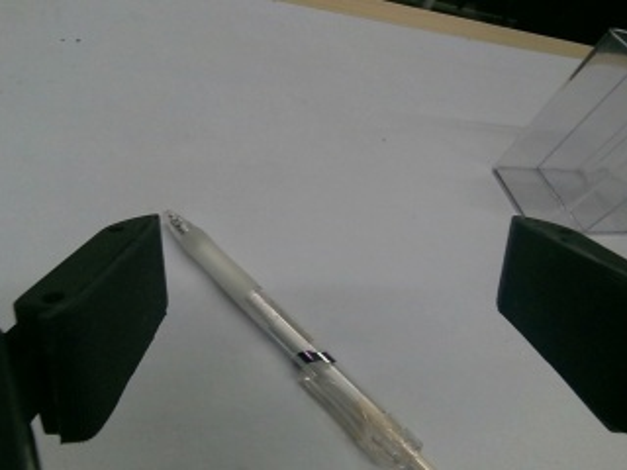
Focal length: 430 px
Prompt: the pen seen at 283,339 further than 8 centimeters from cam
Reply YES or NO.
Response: YES

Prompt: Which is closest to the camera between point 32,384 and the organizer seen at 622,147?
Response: point 32,384

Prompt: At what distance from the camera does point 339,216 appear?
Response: 23 centimeters

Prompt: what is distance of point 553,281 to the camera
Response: 9 centimeters

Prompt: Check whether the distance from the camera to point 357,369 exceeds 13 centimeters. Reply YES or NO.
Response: YES

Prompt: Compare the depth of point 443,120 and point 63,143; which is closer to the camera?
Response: point 63,143

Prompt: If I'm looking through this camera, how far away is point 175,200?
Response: 20 centimeters

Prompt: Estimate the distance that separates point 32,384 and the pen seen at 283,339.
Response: 11 centimeters

